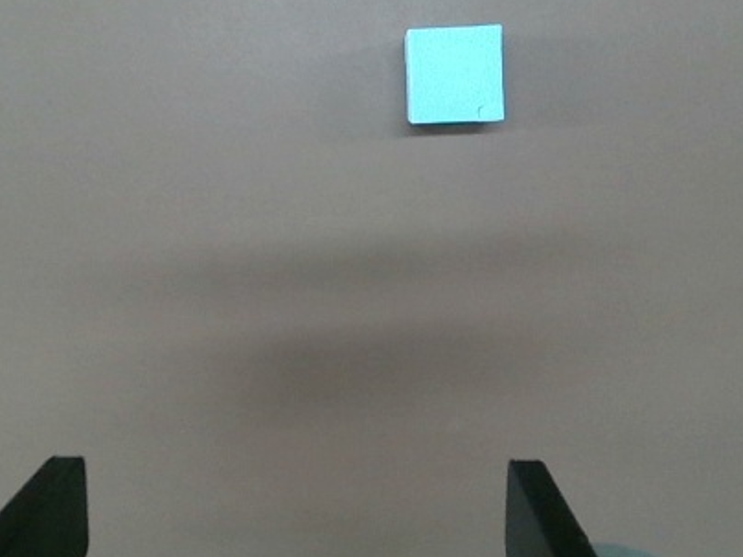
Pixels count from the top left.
Query: Please work out how wide the small sky-blue matte cube at (455, 63) is.
a) 118 mm
b) 60 mm
Result: b
